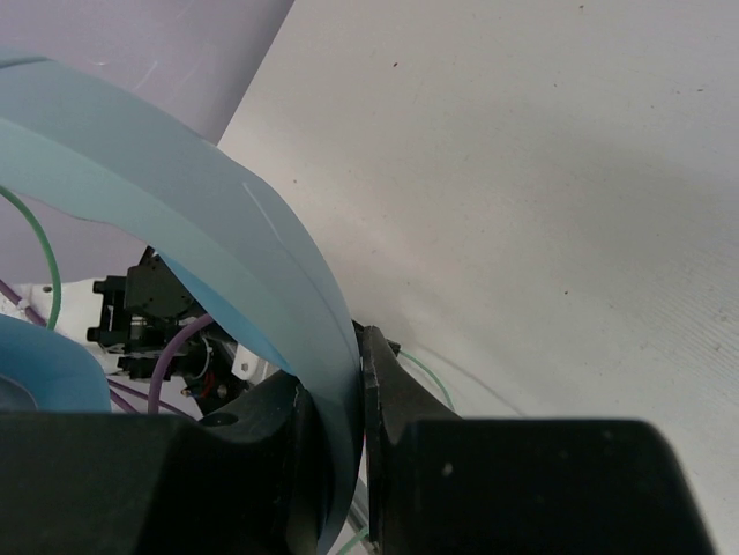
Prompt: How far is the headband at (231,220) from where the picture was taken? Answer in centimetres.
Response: The camera is separated from the headband at (231,220) by 7.8 cm.

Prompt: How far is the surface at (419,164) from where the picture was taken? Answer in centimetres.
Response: The camera is separated from the surface at (419,164) by 53.4 cm.

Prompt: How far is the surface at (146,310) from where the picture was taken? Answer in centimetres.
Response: The camera is separated from the surface at (146,310) by 35.5 cm.

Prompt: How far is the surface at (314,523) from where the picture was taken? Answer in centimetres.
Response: The camera is separated from the surface at (314,523) by 9.8 cm.

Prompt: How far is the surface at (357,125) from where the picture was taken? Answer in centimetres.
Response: The camera is separated from the surface at (357,125) by 61.4 cm.

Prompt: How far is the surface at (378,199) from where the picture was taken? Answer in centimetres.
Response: The camera is separated from the surface at (378,199) by 56.3 cm.

